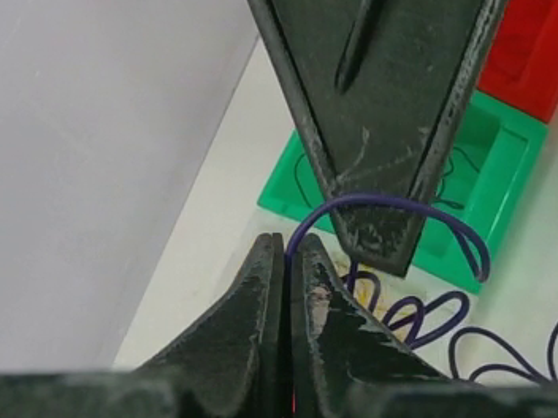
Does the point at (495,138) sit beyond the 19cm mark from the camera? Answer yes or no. Yes
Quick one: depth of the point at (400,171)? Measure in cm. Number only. 13
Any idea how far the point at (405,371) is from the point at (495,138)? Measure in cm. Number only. 41
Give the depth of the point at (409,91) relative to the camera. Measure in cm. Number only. 13
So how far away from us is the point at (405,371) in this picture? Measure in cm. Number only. 8
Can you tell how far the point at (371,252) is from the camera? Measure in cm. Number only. 13
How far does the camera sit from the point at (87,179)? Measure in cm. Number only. 72
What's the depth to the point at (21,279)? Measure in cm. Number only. 69
